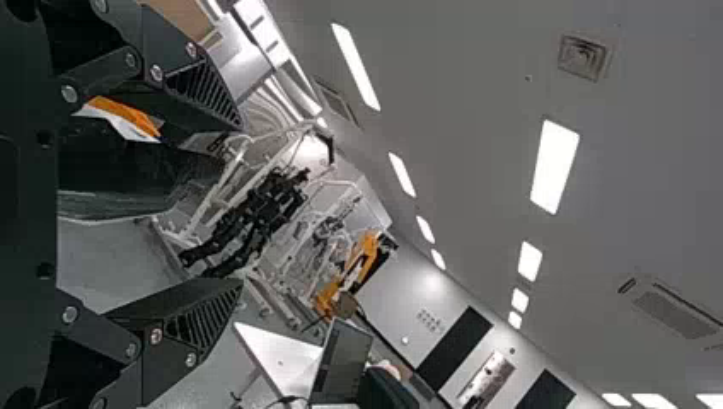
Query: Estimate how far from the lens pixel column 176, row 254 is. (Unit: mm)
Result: 3148 mm, roughly.
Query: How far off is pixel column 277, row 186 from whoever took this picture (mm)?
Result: It's about 3216 mm away.
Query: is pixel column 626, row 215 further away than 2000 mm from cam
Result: yes
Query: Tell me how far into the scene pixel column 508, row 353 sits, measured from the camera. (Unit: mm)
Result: Its depth is about 7881 mm.
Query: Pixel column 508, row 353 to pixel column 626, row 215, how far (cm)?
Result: The distance is about 603.7 cm.
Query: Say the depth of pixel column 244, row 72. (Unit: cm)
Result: Estimated at 510.4 cm.
